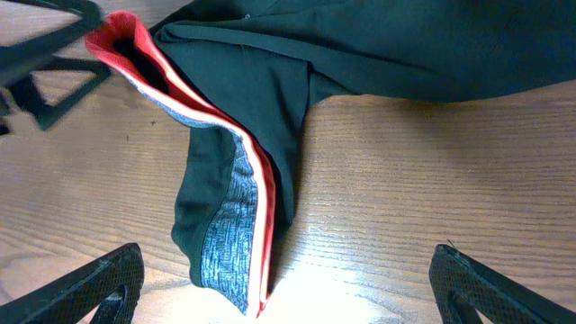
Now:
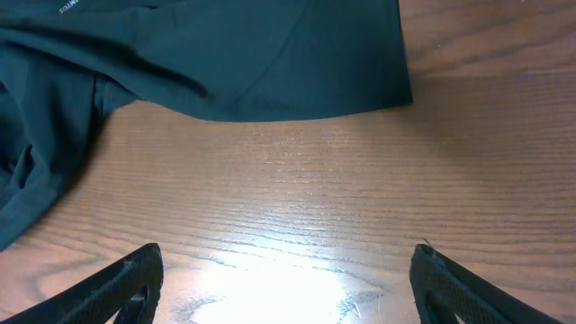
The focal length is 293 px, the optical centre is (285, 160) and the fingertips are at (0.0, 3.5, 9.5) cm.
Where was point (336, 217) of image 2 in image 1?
[356, 240]
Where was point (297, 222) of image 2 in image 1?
[317, 244]
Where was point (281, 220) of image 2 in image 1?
[302, 240]
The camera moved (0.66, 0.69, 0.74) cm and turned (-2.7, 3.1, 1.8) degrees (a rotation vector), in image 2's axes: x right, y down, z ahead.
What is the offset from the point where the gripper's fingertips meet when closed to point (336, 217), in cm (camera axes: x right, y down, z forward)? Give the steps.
Match in image 1: (356, 240)
Lens distortion: small
Without the rotation = (356, 240) rotated by (2.7, -3.1, -1.8) degrees = (341, 223)
Disparity in y = 223 − 217 = 6 px, too small to triangulate
Estimated depth ≈ 25.3 cm
Right of the camera = (x − centre x) × depth ÷ focal length = (336 − 285) × 25.3 ÷ 293 = 4.4 cm
Down from the camera = (y − centre y) × depth ÷ focal length = (217 − 160) × 25.3 ÷ 293 = 4.9 cm
Offset = (right, down, depth) − fingertips = (4.4, 4.9, 25.3) − (0.0, 3.5, 9.5) = (4.4, 1.4, 15.8) cm
Is that point where the fingertips would close? no
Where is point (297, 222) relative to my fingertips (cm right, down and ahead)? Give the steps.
Match in image 1: (317, 244)
Lens distortion: small
Without the rotation = (317, 244) rotated by (2.7, -3.1, -1.8) degrees = (303, 228)
Disparity in x = 303 − 297 = 6 px, too small to triangulate
Estimated depth ≈ 26.0 cm
Right of the camera = (x − centre x) × depth ÷ focal length = (297 − 285) × 26.0 ÷ 293 = 1.1 cm
Down from the camera = (y − centre y) × depth ÷ focal length = (222 − 160) × 26.0 ÷ 293 = 5.5 cm
Offset = (right, down, depth) − fingertips = (1.1, 5.5, 26.0) − (0.0, 3.5, 9.5) = (1.1, 2.0, 16.5) cm
Is that point where the fingertips would close? no
